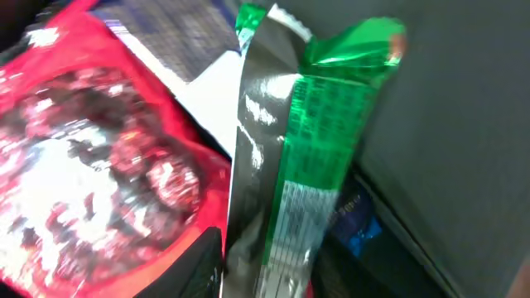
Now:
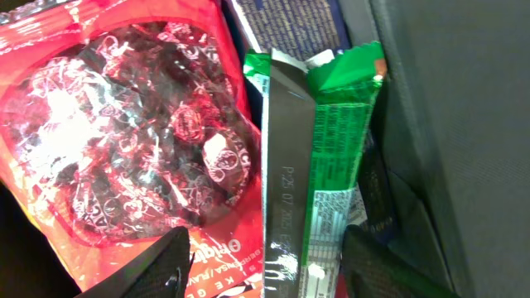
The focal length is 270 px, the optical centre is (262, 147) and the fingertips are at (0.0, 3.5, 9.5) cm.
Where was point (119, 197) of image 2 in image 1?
[82, 242]
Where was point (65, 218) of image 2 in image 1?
[38, 276]
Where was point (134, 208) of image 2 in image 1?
[103, 249]
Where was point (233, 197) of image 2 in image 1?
[191, 216]
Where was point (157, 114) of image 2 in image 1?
[95, 158]
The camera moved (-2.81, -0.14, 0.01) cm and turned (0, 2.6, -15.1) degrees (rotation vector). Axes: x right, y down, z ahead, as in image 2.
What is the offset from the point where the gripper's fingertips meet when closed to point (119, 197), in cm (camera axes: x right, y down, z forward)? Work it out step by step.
In image 1: (82, 242)
Lens distortion: small
Without the rotation = (82, 242) rotated by (0, -2.6, 15.1) degrees = (44, 192)
Parallax in x = 44 − 119 = -75 px
Pixels from centre = 44 − 262 = -218 px
Depth = (focal length × move right − pixels from centre × move ahead) ÷ parallax = (270 × (-2.81) − (-218) × 0.01) ÷ (-75) = (-758.7 − (-2.18)) ÷ (-75) = -756.52 ÷ (-75) = 10.1 cm
Right of the camera = (x − centre x) × depth ÷ focal length = (119 − 262) × 10.1 ÷ 270 = -5.3 cm
Down from the camera = (y − centre y) × depth ÷ focal length = (197 − 147) × 10.1 ÷ 270 = 1.9 cm
Offset = (right, down, depth) − fingertips = (-5.3, 1.9, 10.1) − (0.0, 3.5, 9.5) = (-5.3, -1.6, 0.6) cm
Would closing now pinch that exact spot? no
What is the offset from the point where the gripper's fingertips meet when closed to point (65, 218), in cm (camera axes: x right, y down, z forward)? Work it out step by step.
In image 1: (38, 276)
Lens distortion: small
Without the rotation = (38, 276) rotated by (0, -2.6, 15.1) degrees = (-11, 214)
Parallax in x = -11 − 65 = -76 px
Pixels from centre = -11 − 262 = -273 px
Depth = (focal length × move right − pixels from centre × move ahead) ÷ parallax = (270 × (-2.81) − (-273) × 0.01) ÷ (-76) = (-758.7 − (-2.73)) ÷ (-76) = -755.97 ÷ (-76) = 9.9 cm
Right of the camera ≈ -7.4 cm
Down from the camera ≈ 2.7 cm
Offset = (right, down, depth) − fingertips = (-7.4, 2.7, 9.9) − (0.0, 3.5, 9.5) = (-7.4, -0.8, 0.4) cm
Would closing now pinch that exact spot? no
